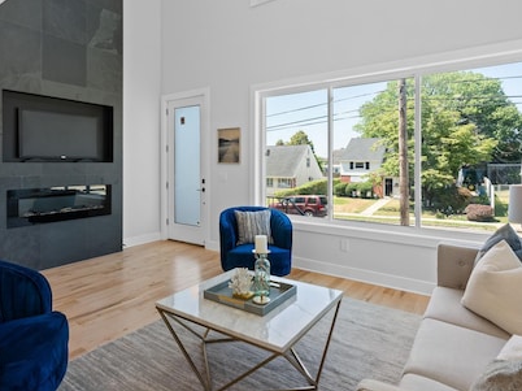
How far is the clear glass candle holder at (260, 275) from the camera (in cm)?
217.8
